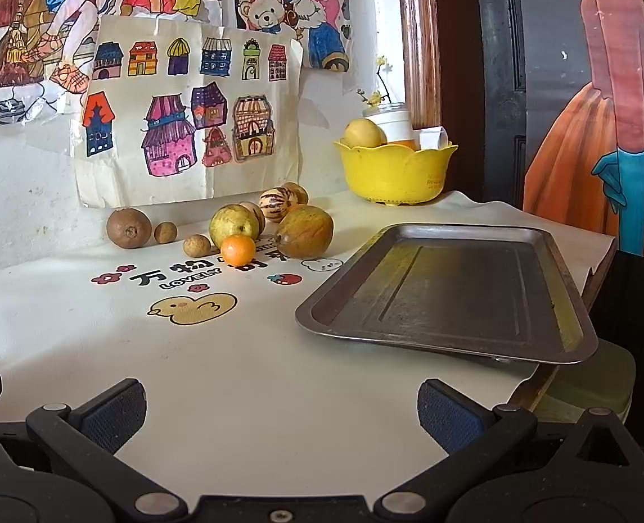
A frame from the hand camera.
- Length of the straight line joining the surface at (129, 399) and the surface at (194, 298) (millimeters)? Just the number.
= 243
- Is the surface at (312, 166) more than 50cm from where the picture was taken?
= yes
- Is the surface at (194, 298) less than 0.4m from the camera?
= yes
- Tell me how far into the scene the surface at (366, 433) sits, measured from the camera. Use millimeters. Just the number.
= 191
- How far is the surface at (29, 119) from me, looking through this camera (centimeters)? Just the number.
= 39.2
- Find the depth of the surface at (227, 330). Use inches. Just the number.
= 11.4
